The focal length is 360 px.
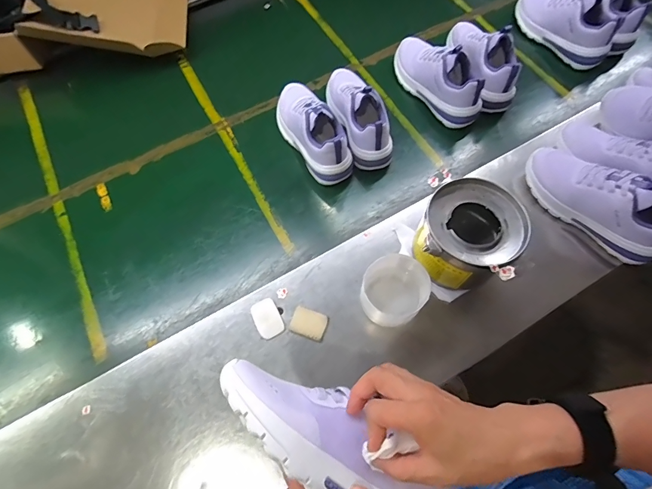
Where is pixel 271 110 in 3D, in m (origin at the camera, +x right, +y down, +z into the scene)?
(-0.117, -0.288, 0.768)

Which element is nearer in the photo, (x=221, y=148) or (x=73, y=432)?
(x=73, y=432)

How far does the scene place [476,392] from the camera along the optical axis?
115.2cm

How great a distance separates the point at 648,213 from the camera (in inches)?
21.47

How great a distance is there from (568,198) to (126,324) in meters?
0.753

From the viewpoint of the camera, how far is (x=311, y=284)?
1.894ft

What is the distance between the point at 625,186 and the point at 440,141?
35.5 centimetres

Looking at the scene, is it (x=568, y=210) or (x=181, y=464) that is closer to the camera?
(x=181, y=464)

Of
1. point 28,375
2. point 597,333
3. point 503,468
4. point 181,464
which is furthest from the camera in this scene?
point 597,333

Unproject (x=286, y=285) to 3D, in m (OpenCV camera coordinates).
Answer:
(-0.064, 0.066, 0.582)

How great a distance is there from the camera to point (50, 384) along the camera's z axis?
0.554m

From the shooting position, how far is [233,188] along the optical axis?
702mm

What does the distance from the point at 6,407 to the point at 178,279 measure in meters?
0.302

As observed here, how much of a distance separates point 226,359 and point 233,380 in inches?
9.48

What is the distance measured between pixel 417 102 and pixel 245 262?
0.504 metres

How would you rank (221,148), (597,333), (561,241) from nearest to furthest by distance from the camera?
1. (561,241)
2. (221,148)
3. (597,333)

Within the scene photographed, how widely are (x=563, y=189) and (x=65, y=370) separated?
0.850 meters

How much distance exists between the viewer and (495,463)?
0.846ft

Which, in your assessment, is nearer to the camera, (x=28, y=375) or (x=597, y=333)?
(x=28, y=375)

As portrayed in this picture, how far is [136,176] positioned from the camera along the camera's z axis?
27.98 inches

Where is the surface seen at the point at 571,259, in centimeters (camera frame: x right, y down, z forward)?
(44.4, 2.6, 64.9)

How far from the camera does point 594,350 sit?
1.153 metres

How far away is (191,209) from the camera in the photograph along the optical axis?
690 mm
